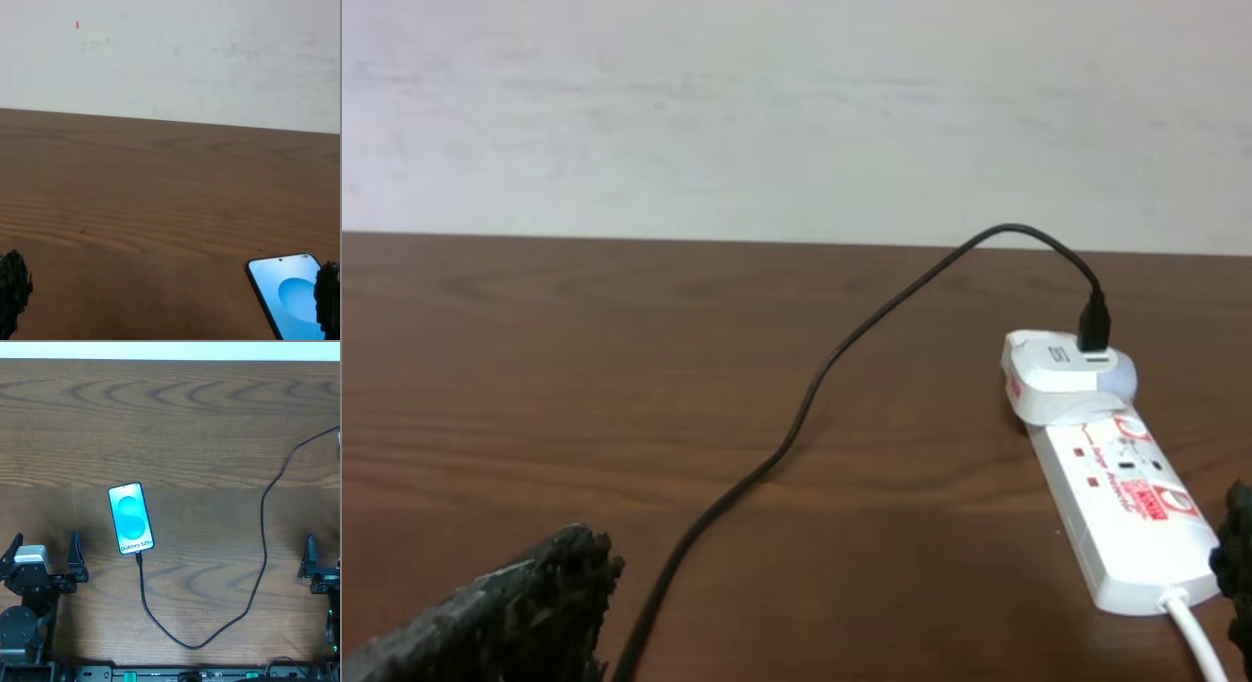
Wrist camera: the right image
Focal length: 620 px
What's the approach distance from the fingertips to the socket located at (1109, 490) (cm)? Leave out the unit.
17.8
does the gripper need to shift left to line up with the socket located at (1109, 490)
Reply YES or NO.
NO
